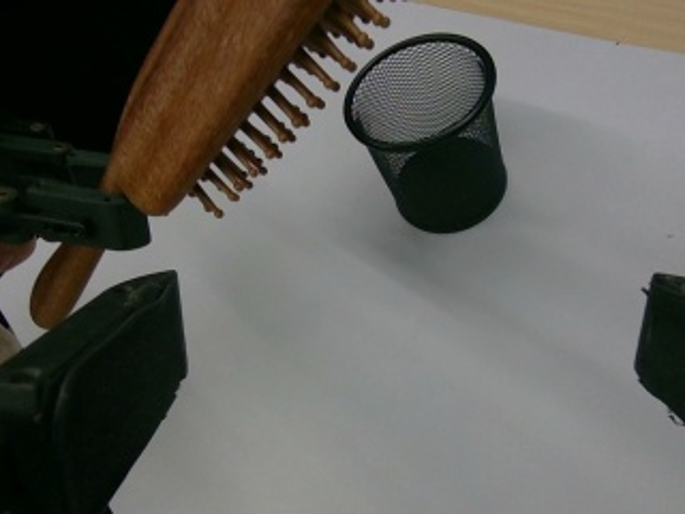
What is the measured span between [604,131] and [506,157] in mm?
67

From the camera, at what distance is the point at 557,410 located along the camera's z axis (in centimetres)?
24.7

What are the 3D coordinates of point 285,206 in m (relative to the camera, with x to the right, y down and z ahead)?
(-0.048, -0.043, 0.398)

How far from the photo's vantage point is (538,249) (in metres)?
0.293

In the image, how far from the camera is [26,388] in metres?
0.053

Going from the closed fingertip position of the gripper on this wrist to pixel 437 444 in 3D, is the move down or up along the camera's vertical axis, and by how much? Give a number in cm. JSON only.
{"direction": "down", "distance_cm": 10.1}

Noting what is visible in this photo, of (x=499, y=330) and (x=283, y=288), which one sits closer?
(x=499, y=330)

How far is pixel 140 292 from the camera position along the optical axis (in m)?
0.077

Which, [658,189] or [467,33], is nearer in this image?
[658,189]

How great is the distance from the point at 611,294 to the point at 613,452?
0.286 ft

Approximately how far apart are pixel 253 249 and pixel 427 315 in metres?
0.162

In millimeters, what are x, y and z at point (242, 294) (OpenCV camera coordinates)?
(-78, 30, 371)

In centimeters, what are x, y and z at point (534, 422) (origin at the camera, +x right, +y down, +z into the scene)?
(10.5, 9.1, 24.8)

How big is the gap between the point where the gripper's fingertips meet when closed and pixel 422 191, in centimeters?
18.5

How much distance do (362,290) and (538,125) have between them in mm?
178

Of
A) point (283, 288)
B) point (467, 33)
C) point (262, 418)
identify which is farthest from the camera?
point (467, 33)

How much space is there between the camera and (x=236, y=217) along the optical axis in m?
0.415

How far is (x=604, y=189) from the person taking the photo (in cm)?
29.3

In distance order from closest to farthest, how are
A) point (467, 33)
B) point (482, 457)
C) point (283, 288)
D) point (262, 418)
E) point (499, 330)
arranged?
1. point (482, 457)
2. point (499, 330)
3. point (262, 418)
4. point (283, 288)
5. point (467, 33)

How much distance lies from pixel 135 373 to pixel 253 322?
0.947 ft

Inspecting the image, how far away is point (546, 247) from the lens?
291 millimetres

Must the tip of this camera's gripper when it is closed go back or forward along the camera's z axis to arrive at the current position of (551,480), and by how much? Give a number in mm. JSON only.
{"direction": "forward", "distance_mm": 121}

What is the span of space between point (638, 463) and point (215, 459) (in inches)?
9.90

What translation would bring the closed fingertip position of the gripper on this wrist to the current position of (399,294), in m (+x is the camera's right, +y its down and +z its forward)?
(0.024, 0.019, 0.206)

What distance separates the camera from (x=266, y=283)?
0.367 m

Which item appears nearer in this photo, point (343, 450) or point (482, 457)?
point (482, 457)

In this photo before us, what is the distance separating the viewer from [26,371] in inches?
2.20
